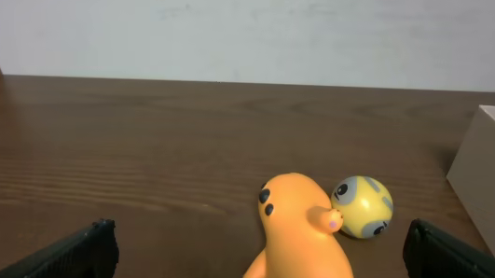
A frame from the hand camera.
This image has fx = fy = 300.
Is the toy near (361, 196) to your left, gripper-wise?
no

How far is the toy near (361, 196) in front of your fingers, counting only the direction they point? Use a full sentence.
Projected onto the approach axis, the distance from the fingertips to the toy near (361, 196) comes to 6.1in.

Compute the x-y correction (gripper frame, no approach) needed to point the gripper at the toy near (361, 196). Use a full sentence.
Aligning the claw with the toy near (361, 196) in the gripper's own frame takes 3.9in to the right and 4.2in down.

